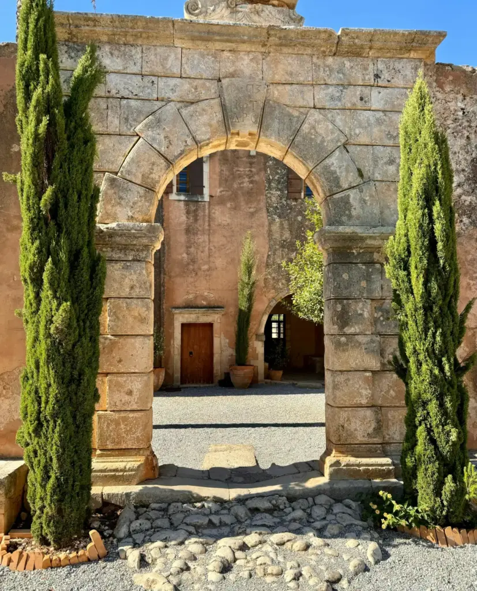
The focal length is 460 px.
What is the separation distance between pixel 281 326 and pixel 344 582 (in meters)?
13.8

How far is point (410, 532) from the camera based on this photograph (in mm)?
3623

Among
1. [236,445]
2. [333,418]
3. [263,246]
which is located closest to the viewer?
[333,418]

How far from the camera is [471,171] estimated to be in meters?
4.75

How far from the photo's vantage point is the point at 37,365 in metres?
3.49

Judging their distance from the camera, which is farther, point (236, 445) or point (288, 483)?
point (236, 445)

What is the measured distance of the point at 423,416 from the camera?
12.0ft

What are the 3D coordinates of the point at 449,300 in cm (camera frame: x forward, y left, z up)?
(369, -167, -4)

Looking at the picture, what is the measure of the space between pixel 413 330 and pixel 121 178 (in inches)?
114

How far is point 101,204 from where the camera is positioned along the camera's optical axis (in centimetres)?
429

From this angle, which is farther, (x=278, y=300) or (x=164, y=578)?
(x=278, y=300)

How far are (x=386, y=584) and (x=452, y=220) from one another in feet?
8.92

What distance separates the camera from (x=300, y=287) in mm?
11445

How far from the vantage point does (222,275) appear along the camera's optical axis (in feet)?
44.0

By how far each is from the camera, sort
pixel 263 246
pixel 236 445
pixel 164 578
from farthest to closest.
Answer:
pixel 263 246 → pixel 236 445 → pixel 164 578

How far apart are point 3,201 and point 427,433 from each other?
4.24 meters

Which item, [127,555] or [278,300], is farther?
[278,300]

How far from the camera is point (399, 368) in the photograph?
3.94 m

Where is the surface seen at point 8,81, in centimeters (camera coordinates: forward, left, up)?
(444, 219, 204)

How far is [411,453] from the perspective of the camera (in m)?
3.73

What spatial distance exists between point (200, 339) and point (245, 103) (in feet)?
31.1

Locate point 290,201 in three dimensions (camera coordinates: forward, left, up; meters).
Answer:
(13.66, -1.54, 2.77)

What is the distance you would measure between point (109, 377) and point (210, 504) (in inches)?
55.6
